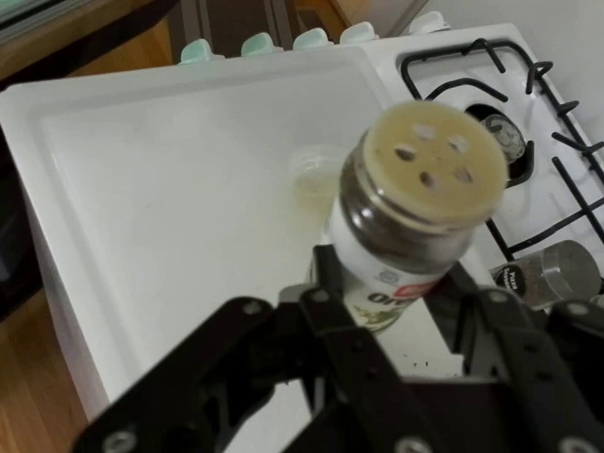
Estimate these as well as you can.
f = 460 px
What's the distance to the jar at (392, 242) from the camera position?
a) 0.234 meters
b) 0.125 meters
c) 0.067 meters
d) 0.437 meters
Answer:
b) 0.125 meters
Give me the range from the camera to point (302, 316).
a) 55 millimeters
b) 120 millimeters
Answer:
b) 120 millimeters
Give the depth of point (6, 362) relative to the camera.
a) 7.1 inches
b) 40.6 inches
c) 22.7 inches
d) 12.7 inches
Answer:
b) 40.6 inches
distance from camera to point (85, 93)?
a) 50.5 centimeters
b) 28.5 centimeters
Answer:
b) 28.5 centimeters
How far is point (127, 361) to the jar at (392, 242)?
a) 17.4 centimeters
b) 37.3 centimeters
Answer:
a) 17.4 centimeters
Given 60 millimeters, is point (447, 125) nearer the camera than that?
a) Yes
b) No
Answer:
b) No
